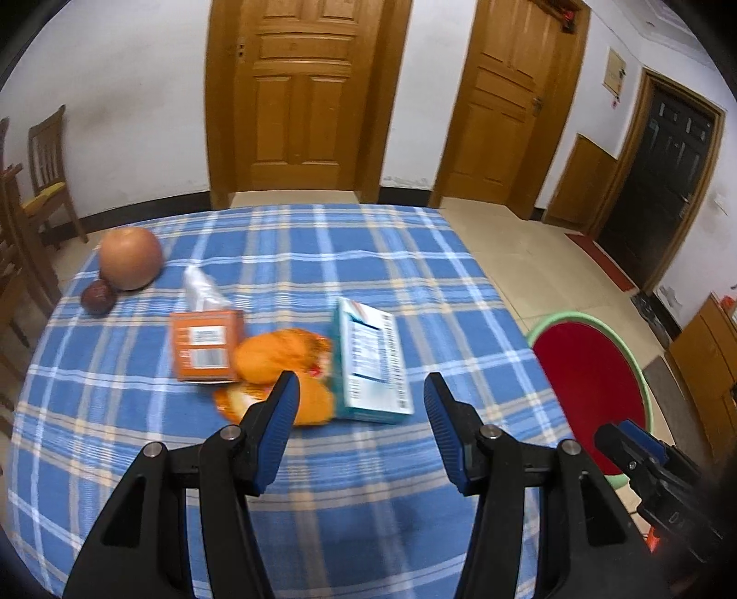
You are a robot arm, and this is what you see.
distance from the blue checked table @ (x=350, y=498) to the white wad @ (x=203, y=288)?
approx. 7.5 inches
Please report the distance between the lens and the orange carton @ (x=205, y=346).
approx. 5.8 inches
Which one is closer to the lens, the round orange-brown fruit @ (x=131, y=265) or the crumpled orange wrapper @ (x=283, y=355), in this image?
the crumpled orange wrapper
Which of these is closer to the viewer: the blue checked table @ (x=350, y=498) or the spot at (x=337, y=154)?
the blue checked table @ (x=350, y=498)
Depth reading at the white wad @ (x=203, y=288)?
approx. 8.1 inches
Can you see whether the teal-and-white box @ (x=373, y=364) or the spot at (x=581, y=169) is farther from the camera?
the spot at (x=581, y=169)
